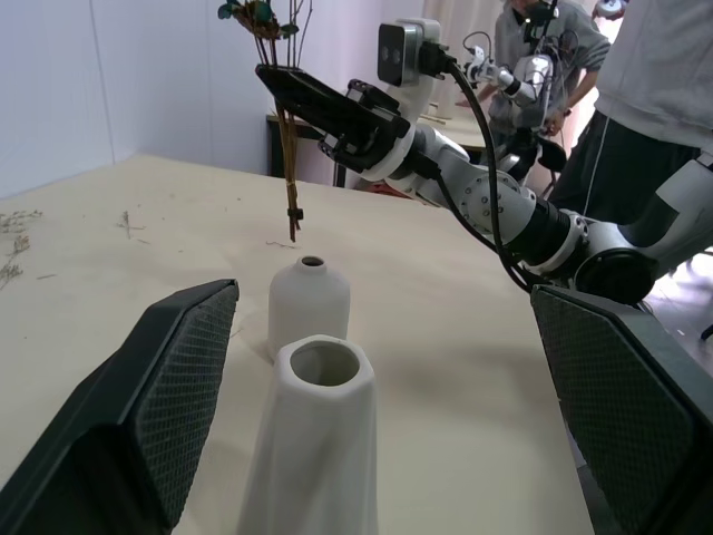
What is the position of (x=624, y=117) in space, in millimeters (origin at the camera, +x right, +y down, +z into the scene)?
(627, -352, 1012)

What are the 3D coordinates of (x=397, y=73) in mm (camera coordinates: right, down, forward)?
(32, -154, 345)

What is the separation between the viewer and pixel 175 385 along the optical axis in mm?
68

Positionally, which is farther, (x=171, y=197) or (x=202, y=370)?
(x=171, y=197)

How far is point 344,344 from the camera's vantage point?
0.639ft

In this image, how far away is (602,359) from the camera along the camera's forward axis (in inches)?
2.93

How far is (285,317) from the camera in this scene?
14.72 inches

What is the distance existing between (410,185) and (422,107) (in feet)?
0.234

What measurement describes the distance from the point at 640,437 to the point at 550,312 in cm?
3.3

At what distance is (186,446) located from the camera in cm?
7.2

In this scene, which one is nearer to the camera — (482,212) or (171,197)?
(482,212)

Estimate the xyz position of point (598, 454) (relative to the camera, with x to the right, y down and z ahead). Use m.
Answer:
(0.041, 0.032, 0.074)

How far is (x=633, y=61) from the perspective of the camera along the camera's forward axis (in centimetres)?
99.4

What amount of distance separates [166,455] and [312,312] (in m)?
0.305

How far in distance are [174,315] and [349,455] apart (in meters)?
0.125

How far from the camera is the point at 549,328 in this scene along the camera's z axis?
0.095 meters

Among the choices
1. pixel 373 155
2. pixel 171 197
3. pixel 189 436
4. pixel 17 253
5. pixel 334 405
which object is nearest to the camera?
pixel 189 436

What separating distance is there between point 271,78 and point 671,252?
366 millimetres

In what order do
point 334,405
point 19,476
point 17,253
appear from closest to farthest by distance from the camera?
point 19,476, point 334,405, point 17,253

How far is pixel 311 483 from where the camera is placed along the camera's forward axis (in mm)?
178

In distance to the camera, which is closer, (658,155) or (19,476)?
(19,476)

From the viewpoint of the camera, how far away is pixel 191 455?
0.074 m

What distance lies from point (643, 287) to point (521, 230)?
0.370 feet
